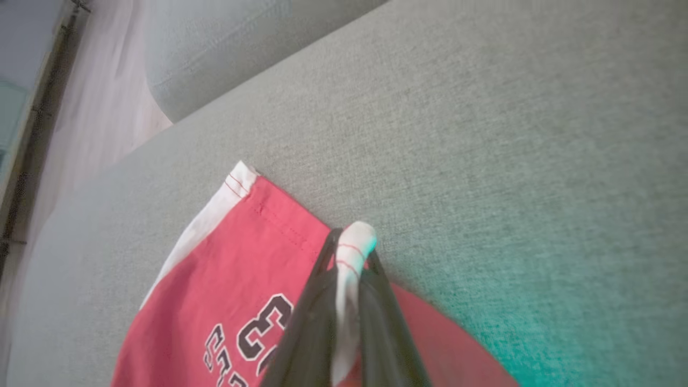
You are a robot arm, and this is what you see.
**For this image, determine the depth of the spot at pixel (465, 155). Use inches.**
About 4.4 inches.

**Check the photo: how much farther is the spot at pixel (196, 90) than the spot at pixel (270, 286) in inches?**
Around 9.7 inches, I think.

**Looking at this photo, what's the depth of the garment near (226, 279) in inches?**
5.4 inches or so.

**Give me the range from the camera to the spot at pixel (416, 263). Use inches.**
4.3 inches, roughly.

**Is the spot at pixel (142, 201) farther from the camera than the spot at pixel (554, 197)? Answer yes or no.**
yes

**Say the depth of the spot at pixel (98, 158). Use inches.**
Roughly 47.2 inches.

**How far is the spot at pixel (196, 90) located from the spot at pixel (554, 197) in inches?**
Best guess: 17.0 inches.

